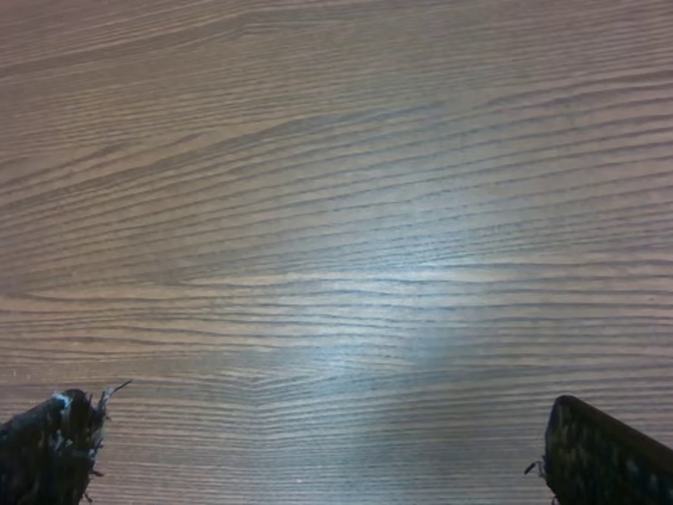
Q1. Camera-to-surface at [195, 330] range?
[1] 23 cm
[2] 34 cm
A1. 2

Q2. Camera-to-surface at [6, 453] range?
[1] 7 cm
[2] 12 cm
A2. 1

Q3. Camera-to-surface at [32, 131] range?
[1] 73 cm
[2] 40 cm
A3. 2

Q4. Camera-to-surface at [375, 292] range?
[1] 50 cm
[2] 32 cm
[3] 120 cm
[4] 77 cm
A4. 2

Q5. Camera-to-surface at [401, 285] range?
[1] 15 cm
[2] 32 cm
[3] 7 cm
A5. 2

